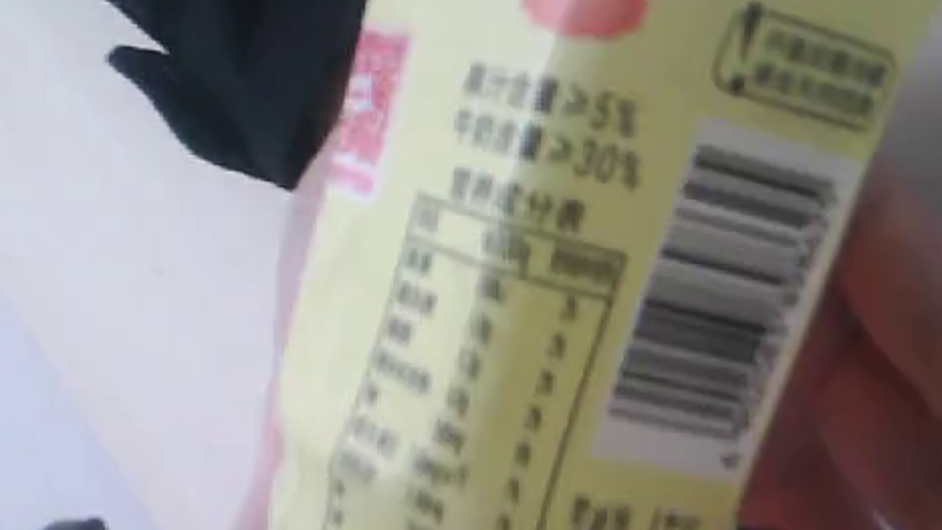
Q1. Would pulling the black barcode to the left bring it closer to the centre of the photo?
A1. Yes.

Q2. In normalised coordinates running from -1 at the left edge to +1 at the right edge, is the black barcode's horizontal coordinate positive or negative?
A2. Positive.

